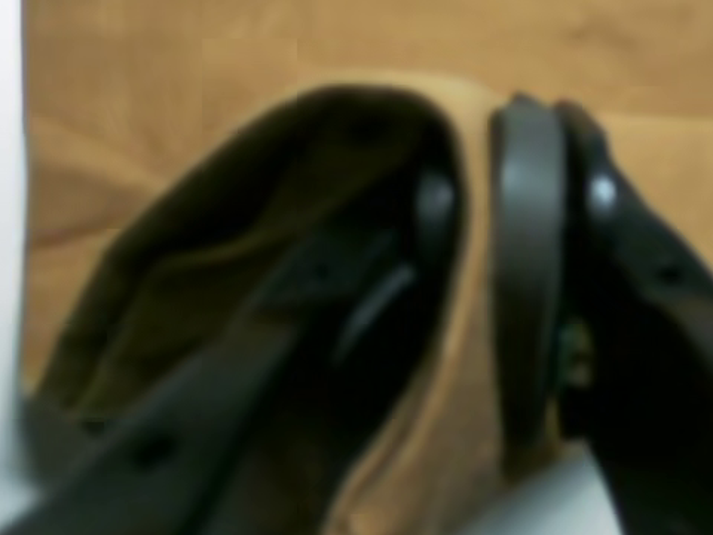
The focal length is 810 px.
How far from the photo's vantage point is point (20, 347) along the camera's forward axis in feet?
0.623

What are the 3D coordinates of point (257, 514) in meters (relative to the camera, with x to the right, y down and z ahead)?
(-0.008, 0.021, 0.073)

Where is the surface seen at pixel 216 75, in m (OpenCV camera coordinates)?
(-0.034, -0.048, 0.207)

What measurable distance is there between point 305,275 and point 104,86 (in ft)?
0.415

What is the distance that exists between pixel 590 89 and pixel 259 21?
0.101 metres

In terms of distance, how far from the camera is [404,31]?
22.4 cm

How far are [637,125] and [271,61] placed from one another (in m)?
0.104

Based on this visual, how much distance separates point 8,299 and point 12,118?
1.59 inches

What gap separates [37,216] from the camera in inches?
7.57

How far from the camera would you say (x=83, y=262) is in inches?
7.57

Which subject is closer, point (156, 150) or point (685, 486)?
point (685, 486)

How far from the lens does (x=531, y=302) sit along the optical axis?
94 millimetres

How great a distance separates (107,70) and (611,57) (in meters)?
0.146

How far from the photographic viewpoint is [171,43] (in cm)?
20.5

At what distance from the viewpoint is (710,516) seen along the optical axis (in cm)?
6.9

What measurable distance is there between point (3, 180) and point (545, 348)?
14.1 cm

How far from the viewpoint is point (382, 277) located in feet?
0.314

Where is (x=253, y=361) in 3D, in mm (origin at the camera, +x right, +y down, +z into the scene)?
(-9, 9, 80)

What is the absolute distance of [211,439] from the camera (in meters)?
0.071
